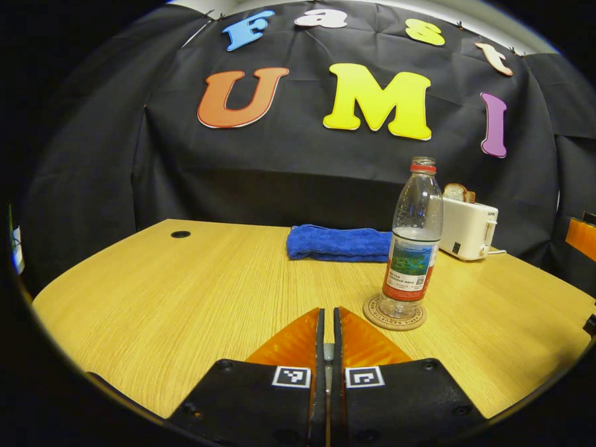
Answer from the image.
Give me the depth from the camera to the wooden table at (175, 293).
I'd estimate 0.251 metres.
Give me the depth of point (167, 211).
I'd estimate 0.643 metres.
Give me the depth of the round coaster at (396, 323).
I'd estimate 0.208 metres.
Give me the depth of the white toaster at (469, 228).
I'd estimate 0.367 metres.
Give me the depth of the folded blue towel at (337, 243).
I'd estimate 0.432 metres.
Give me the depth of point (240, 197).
I'd estimate 0.623 metres.
